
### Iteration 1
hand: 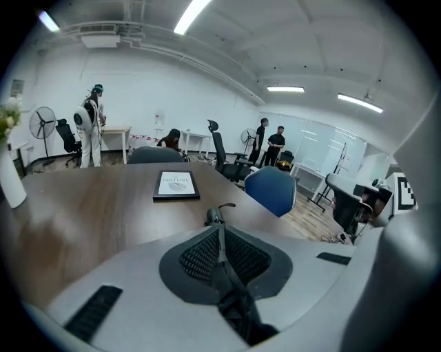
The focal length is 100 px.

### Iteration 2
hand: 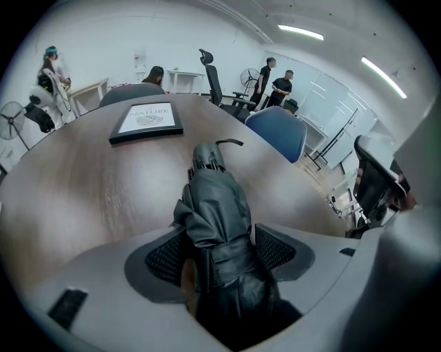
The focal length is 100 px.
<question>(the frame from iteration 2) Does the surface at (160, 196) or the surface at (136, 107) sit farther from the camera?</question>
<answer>The surface at (136, 107) is the farther one.</answer>
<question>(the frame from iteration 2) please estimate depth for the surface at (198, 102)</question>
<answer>Around 0.34 m.</answer>
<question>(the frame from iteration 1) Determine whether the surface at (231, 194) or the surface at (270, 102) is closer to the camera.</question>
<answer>It's the surface at (231, 194).</answer>
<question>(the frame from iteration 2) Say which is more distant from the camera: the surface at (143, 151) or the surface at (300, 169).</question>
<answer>I think the surface at (300, 169).</answer>
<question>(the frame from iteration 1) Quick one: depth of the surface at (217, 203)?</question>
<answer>Roughly 0.33 m from the viewpoint.</answer>
